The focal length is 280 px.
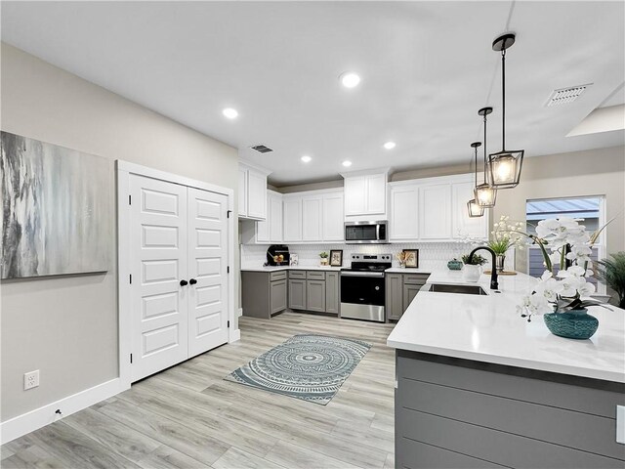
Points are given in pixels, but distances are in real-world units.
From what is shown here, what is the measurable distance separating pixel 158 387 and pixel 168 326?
592 mm

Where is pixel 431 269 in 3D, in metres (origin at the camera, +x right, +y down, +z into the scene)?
(2.13, 0.62, 5.09)

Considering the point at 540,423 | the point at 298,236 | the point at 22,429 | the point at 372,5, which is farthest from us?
the point at 298,236

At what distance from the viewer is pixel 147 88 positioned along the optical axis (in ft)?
8.26

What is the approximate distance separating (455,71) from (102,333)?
3.68 m

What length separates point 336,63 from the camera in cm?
217

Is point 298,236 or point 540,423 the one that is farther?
point 298,236

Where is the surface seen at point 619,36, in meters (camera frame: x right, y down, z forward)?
(2.01, -1.29, 1.85)

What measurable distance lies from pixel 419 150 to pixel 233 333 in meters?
3.74

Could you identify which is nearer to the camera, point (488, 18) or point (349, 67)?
point (488, 18)

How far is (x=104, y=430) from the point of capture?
205 centimetres

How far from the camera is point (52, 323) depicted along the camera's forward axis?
85.4 inches

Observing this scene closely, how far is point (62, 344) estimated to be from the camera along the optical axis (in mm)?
2225

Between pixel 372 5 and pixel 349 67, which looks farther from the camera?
pixel 349 67

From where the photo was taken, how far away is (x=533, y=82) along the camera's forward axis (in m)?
2.39

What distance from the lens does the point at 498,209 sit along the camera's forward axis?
4664 mm

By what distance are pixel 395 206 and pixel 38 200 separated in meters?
4.69

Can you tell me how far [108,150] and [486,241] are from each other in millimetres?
5072

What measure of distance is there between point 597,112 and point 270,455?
16.3 feet

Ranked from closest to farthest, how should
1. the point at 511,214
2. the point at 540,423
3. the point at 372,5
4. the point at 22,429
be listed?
the point at 540,423, the point at 372,5, the point at 22,429, the point at 511,214

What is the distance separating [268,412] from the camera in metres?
2.28

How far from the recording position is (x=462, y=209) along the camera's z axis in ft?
15.5

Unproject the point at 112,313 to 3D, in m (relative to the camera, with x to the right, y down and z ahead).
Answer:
(-1.80, 0.71, 2.55)
